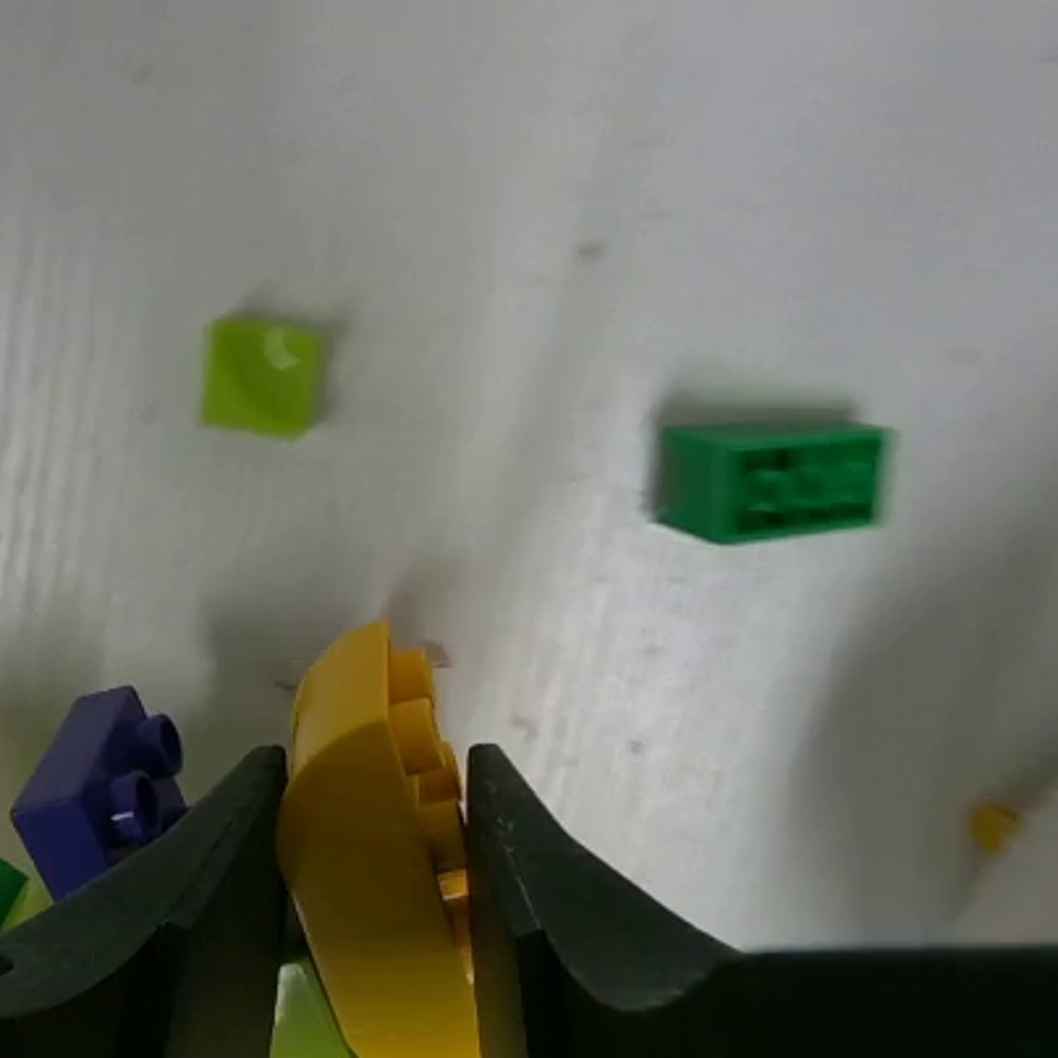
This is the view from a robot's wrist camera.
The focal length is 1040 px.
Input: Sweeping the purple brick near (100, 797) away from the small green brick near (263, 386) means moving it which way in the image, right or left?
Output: Left
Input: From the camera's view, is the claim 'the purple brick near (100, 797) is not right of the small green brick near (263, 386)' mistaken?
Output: No
